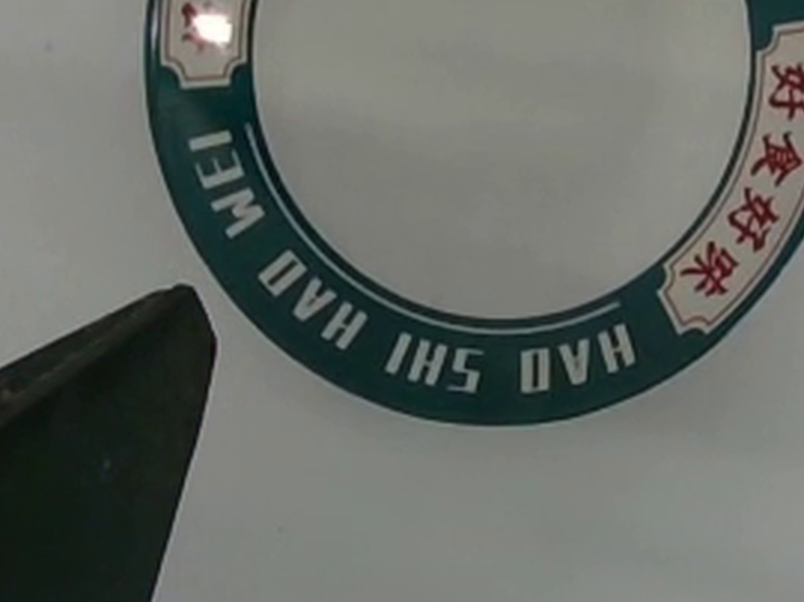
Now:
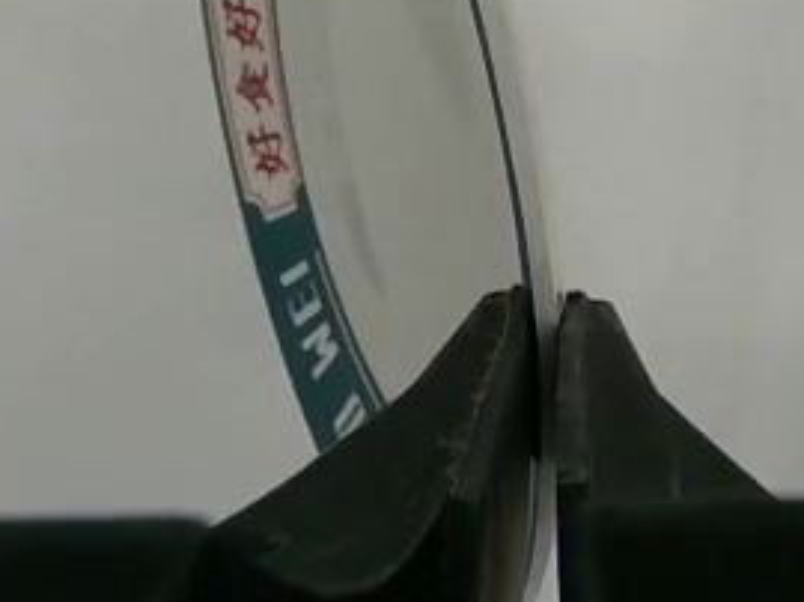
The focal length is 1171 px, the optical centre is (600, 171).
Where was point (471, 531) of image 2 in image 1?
on the gripper
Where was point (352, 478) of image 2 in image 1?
on the gripper
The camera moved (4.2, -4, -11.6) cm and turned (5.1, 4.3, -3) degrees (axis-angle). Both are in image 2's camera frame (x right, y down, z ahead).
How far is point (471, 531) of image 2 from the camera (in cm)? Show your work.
In image 1: it moves with the camera, so can't triangulate
Depth ≈ 7.7 cm
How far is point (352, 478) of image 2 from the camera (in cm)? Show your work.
In image 1: it moves with the camera, so can't triangulate
Depth ≈ 8.6 cm
